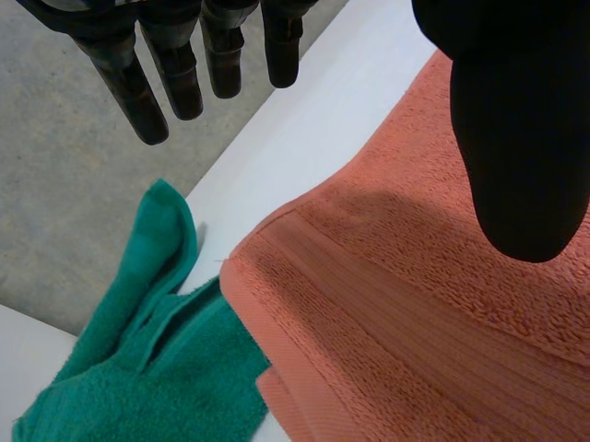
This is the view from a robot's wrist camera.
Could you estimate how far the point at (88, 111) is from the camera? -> 530 mm
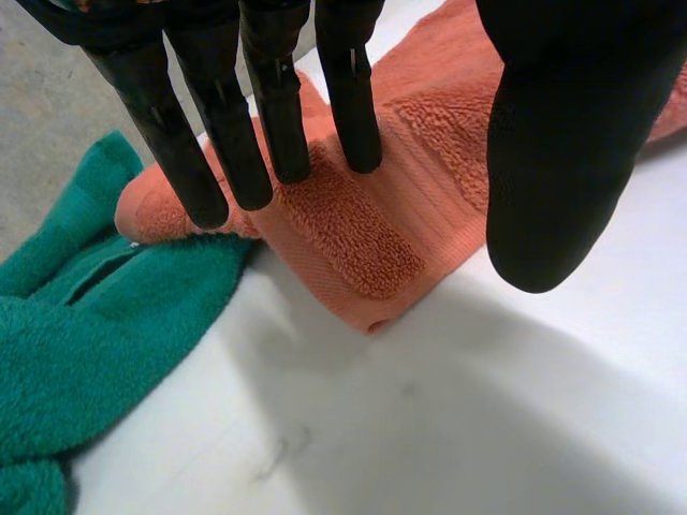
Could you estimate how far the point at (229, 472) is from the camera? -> 150 mm
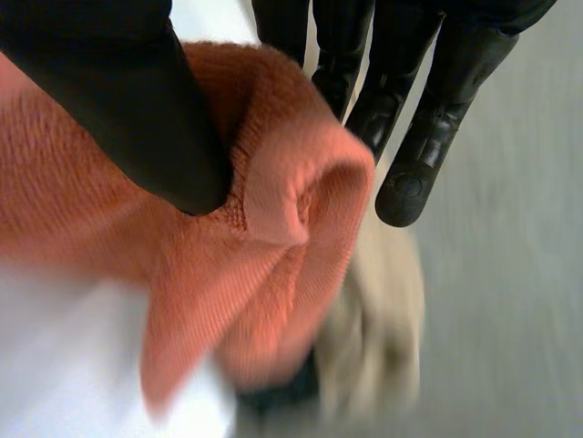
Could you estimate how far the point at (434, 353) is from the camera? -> 740 mm
